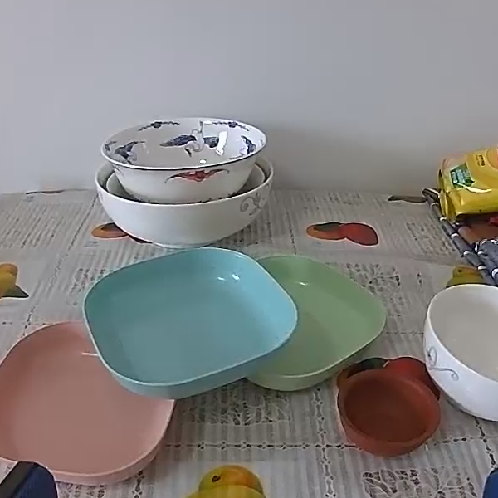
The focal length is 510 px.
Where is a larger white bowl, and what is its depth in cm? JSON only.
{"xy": [203, 222], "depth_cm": 48.9}
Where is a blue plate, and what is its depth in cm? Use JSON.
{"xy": [185, 323], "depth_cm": 38.9}
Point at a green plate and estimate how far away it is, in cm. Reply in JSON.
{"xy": [342, 315], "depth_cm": 45.0}
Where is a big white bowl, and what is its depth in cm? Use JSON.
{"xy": [494, 349], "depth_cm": 39.4}
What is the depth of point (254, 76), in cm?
59.3
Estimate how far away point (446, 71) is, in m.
0.604
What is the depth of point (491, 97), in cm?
62.7
